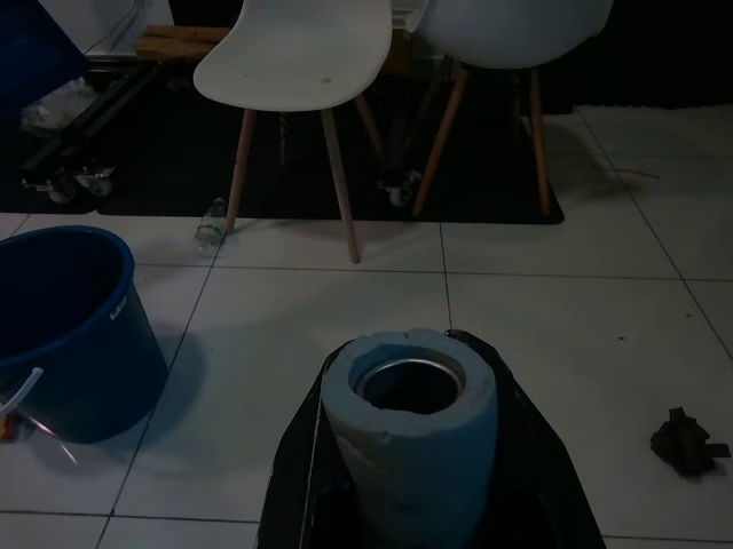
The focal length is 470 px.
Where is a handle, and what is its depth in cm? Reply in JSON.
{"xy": [21, 394], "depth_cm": 65.2}
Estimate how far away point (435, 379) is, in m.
0.069
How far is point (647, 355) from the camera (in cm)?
95.4
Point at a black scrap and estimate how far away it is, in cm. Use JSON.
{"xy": [678, 443], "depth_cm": 79.1}
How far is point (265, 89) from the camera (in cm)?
94.7
